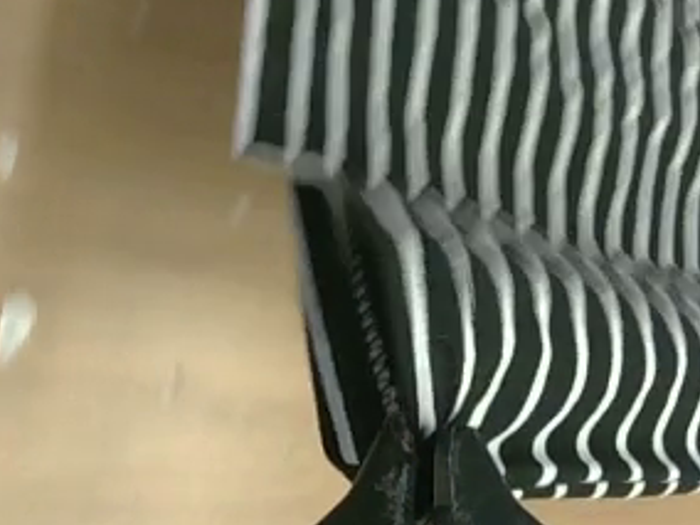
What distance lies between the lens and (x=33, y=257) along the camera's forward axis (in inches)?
10.43

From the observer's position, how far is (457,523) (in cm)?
9.8

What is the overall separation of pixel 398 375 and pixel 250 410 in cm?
15.4

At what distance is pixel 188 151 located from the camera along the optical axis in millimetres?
284

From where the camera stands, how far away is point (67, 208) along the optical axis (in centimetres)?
26.8

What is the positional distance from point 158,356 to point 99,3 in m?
0.097

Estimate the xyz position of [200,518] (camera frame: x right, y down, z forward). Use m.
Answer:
(-0.045, 0.078, 0.296)

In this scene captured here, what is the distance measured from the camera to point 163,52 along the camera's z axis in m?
0.277

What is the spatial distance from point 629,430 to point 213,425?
0.141 meters

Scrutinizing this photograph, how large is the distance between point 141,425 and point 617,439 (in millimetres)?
147

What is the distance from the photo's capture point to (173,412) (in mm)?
288

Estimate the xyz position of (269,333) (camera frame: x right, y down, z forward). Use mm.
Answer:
(-24, 22, 302)

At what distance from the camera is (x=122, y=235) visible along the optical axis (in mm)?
276

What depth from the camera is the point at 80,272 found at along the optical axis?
27.1cm

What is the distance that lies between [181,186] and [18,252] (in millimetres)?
48

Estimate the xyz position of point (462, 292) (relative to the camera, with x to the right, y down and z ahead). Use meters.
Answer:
(0.021, 0.005, 0.174)

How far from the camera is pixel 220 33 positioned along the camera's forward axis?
0.285m
